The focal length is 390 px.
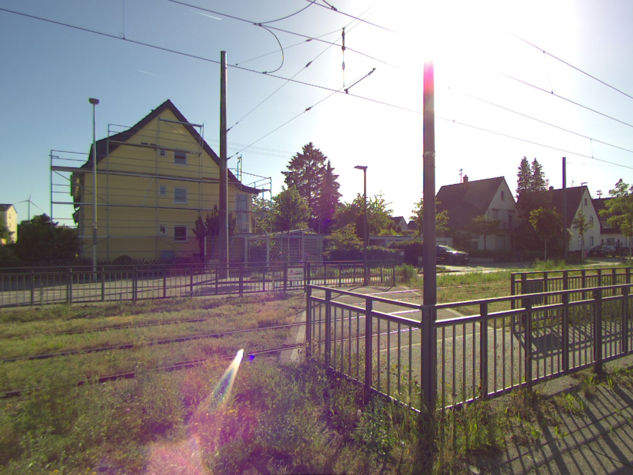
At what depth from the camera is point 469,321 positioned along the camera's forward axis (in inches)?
304

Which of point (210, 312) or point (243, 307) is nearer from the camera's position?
point (210, 312)

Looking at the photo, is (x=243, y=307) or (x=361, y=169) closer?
(x=243, y=307)

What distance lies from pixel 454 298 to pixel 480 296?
3.52ft

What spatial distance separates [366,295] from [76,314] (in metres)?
7.62

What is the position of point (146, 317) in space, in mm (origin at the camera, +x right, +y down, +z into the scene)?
(-3694, 1662, 8403)

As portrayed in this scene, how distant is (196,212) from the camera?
29.6m

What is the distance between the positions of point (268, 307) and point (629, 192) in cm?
2988

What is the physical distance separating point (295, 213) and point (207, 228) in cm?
1095

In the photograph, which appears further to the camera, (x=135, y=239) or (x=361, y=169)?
(x=135, y=239)

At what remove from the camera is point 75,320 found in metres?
8.40

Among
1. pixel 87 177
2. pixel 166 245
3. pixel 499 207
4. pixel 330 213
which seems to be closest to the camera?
pixel 87 177

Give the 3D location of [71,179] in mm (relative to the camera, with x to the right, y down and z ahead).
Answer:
(-17351, -3943, 27495)

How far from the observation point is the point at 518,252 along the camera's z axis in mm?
39752

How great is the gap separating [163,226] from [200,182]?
4.20m

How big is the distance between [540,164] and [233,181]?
35883mm

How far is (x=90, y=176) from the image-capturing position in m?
25.8

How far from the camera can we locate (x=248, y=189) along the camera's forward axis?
3167 cm

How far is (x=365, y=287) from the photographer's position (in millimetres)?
13533

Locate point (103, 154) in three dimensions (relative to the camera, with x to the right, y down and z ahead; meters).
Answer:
(-13.86, -5.14, 25.20)

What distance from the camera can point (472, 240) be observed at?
4453 cm

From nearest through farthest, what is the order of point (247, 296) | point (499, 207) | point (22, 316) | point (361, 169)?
point (22, 316)
point (247, 296)
point (361, 169)
point (499, 207)

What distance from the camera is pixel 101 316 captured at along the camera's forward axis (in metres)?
8.69
